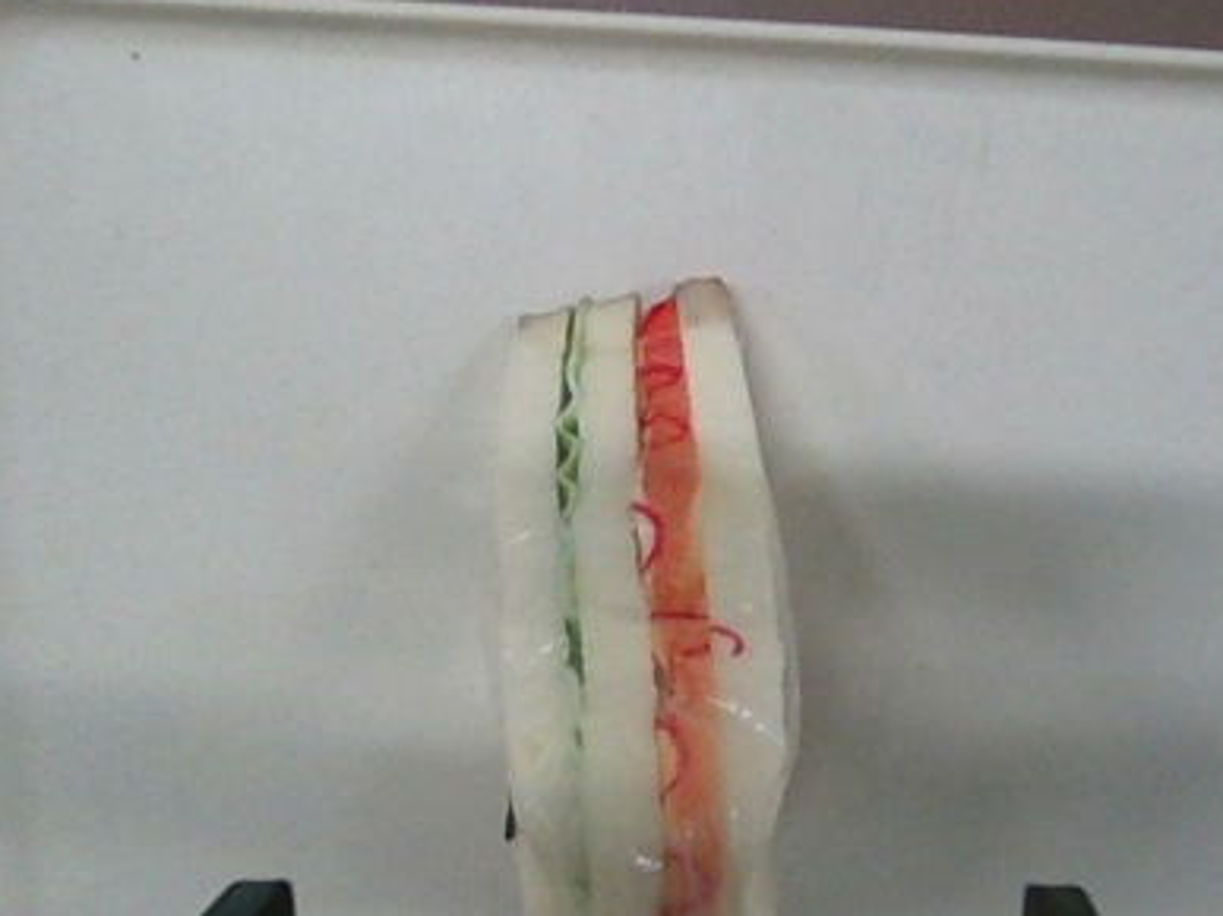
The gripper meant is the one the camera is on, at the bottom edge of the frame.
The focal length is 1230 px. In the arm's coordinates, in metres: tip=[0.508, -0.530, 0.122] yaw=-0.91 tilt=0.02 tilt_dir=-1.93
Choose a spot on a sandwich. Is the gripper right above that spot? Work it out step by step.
Sandwich: pixel (643, 687)
Spot straight below the gripper: (686, 746)
Error right in the picture ≈ -0.008 m
Error up in the picture ≈ 0.010 m
Picture right, in the arm's axes = (cos(yaw), sin(yaw)) = (cos(-0.91), sin(-0.91)) = (0.614, -0.790)
Picture up, in the arm's axes = (-sin(yaw), cos(yaw)) = (0.790, 0.614)
Move = error right × picture right + error up × picture up = -0.008 × (0.614, -0.790) + 0.010 × (0.790, 0.614) = (0.003, 0.012) m
Target = tip + move = (0.508, -0.530) + (0.003, 0.012) = (0.511, -0.518) m
Distance to move = √(0.003² + 0.012²) = 0.012 m
Lined up (within 0.02 m)? 0.012 < 0.02, so yes
